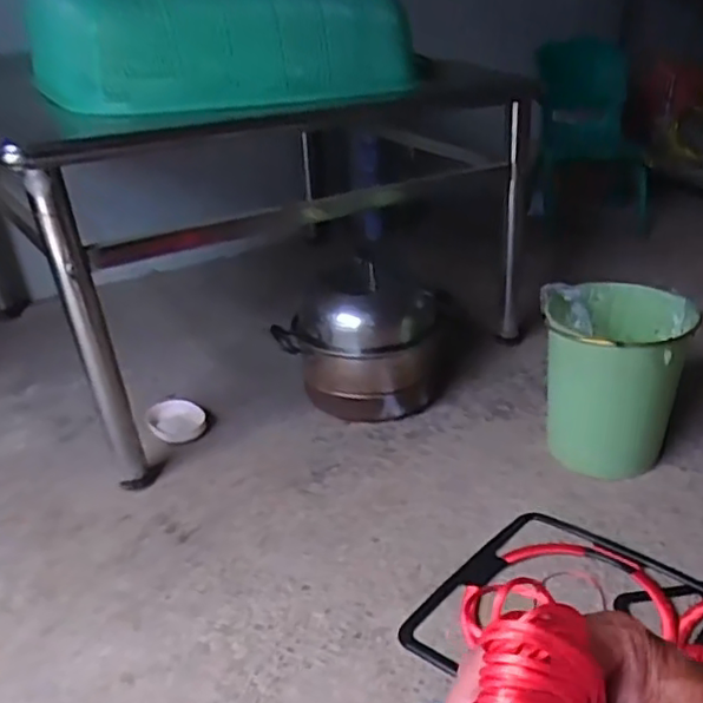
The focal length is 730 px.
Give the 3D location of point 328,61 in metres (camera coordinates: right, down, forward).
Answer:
(-0.029, -0.471, 1.301)

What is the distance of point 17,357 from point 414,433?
0.948 metres

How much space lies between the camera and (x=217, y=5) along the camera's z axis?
1214mm

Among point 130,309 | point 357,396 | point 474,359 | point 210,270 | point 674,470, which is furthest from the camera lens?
point 210,270

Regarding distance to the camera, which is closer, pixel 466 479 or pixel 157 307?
pixel 466 479

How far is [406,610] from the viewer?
3.116 feet

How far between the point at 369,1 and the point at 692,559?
1.030 m

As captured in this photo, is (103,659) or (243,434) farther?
(243,434)

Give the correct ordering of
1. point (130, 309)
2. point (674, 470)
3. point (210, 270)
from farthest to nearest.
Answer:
point (210, 270), point (130, 309), point (674, 470)

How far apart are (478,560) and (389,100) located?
0.782 metres

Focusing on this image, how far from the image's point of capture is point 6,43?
6.375ft

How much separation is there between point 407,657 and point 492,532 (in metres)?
0.281

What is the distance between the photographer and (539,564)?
100.1cm

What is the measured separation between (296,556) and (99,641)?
28.1 centimetres

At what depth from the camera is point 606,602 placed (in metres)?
0.931

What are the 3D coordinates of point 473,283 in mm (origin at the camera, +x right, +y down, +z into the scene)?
(285, -150, 1685)

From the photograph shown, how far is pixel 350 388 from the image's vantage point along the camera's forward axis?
4.427 ft

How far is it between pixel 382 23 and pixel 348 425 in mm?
690

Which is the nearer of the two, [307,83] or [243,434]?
[307,83]

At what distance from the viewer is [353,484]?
3.978ft

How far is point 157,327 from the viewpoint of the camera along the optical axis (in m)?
1.709

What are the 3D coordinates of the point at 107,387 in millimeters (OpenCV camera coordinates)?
(-365, 62, 1181)

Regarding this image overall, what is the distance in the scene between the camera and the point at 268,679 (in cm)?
87.1
